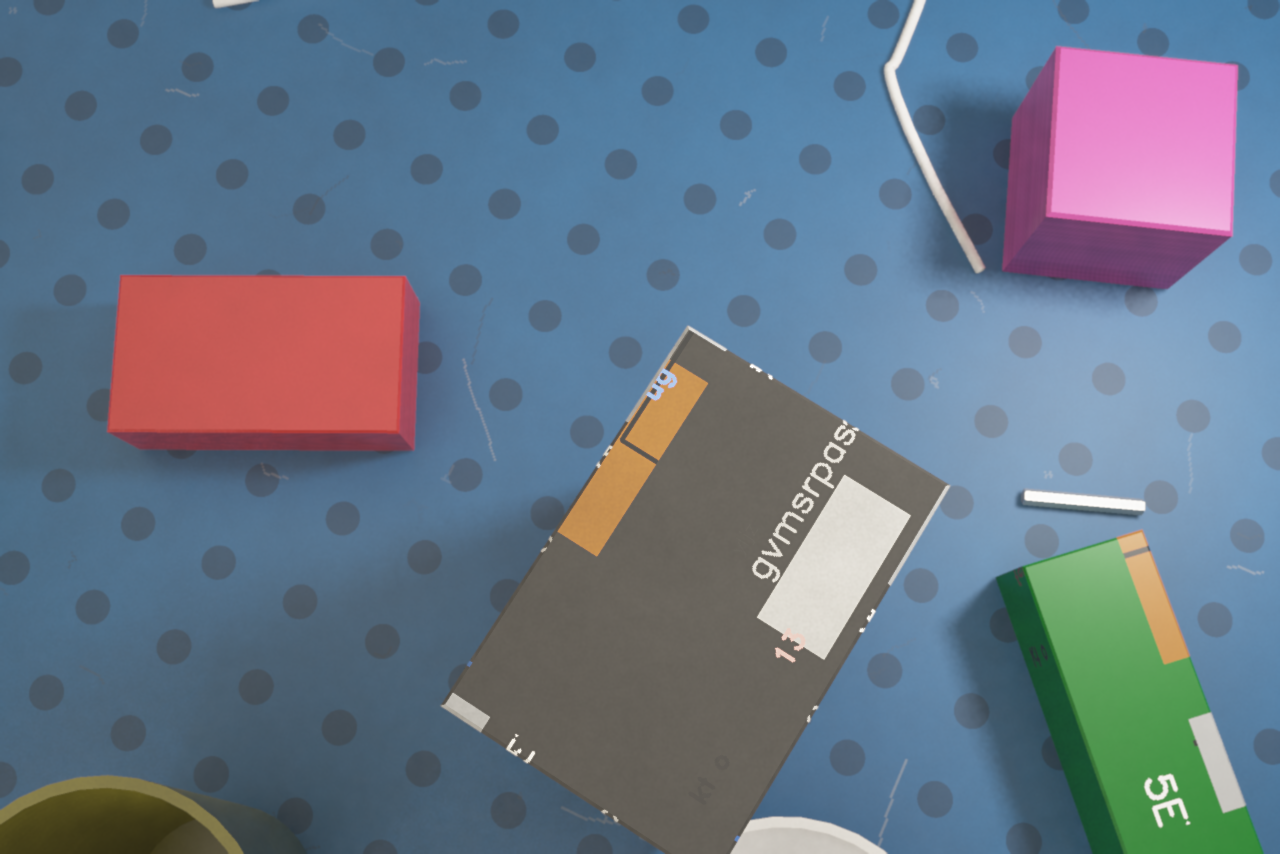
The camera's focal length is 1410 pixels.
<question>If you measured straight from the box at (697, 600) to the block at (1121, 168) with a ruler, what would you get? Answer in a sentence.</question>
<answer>The segment joining the box at (697, 600) and the block at (1121, 168) has a length of 22.6 centimetres.</answer>
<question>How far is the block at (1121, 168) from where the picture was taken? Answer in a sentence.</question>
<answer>The block at (1121, 168) appears at a camera distance of 43.3 centimetres.</answer>
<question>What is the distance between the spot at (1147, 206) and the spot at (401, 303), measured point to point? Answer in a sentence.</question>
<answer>The distance of the spot at (1147, 206) from the spot at (401, 303) is about 23.4 centimetres.</answer>
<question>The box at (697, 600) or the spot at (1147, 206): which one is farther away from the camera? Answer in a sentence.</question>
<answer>Of the box at (697, 600) and the spot at (1147, 206), the more distant from the viewpoint is the spot at (1147, 206).</answer>
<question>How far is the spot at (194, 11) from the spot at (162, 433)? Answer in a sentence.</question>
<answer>The spot at (194, 11) and the spot at (162, 433) sit about 16.3 centimetres from each other.</answer>
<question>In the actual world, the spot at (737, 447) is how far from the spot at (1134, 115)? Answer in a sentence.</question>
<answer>In the real scene, the spot at (737, 447) and the spot at (1134, 115) are separated by 21.5 centimetres, point to point.</answer>
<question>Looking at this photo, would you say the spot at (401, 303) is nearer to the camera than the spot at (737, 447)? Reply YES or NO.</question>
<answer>NO</answer>
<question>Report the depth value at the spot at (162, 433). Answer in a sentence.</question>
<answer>The spot at (162, 433) lies at roughly 44.6 centimetres from the camera.</answer>
